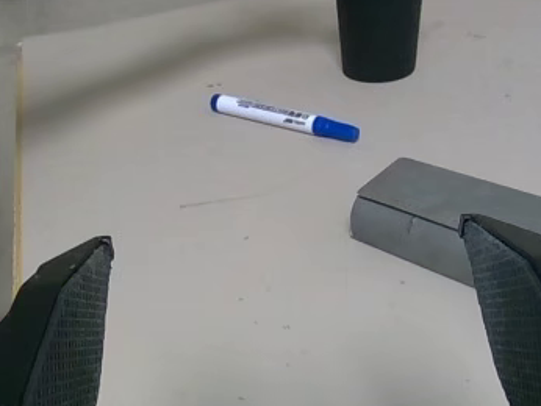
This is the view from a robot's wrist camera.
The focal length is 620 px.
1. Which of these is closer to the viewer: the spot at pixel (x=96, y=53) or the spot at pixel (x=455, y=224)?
The spot at pixel (x=455, y=224).
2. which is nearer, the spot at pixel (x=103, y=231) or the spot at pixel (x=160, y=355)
The spot at pixel (x=160, y=355).
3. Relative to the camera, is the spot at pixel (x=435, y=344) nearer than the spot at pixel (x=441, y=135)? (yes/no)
Yes.
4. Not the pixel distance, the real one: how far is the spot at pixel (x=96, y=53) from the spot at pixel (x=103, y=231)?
About 0.348 m.
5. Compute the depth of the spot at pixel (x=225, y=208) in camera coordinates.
About 0.366 m.
